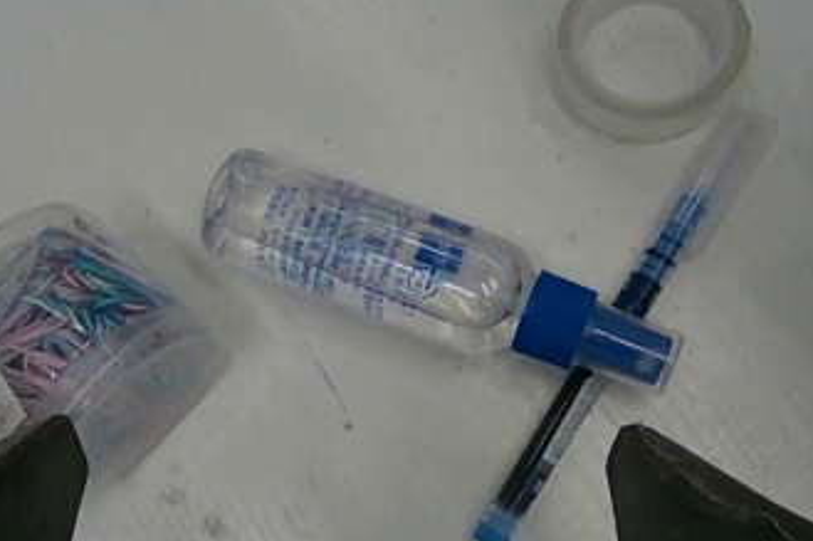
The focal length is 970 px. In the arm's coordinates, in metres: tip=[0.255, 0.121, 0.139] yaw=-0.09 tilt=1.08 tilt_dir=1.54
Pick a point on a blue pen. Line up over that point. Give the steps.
Blue pen: at (737, 142)
Where the gripper would land: (410, 484)
Error right in the image: about 0.094 m
Error up in the image: about 0.096 m
Image right, in the arm's axes = (cos(yaw), sin(yaw)) = (cos(-0.09), sin(-0.09)) = (0.996, -0.090)
Image up, in the arm's axes = (-sin(yaw), cos(yaw)) = (0.090, 0.996)
Move = error right * image right + error up * image up = 0.094 * (0.996, -0.090) + 0.096 * (0.090, 0.996) = (0.102, 0.087) m
New position = tip + move = (0.255, 0.121) + (0.102, 0.087) = (0.357, 0.208) m
Distance to move = sqrt(0.102^2 + 0.087^2) = 0.134 m
Already lined up (within 0.02 m)? 0.134 >= 0.02, so no
